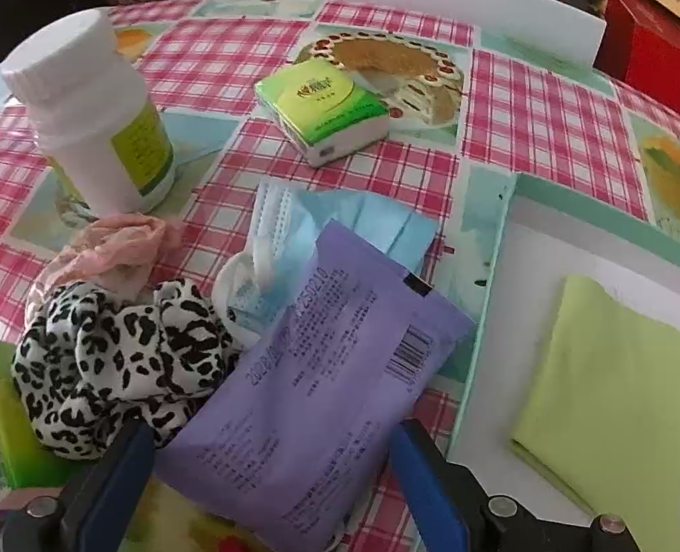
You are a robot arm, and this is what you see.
Input: camera to the leopard-print scrunchie @ (123, 366) distance pls
I need it in millimeters.
Output: 103 millimetres
Input: What's the depth to the folded green cloth @ (610, 412)? I need it in millimeters.
Output: 130 millimetres
Input: Along the viewing direction, how far away is the white board @ (597, 245)? I need it in millimeters.
Output: 168 millimetres
Input: checking depth order, the pink scrunchie @ (109, 252) or the flat purple packet @ (316, 392) nearer the camera?
Output: the flat purple packet
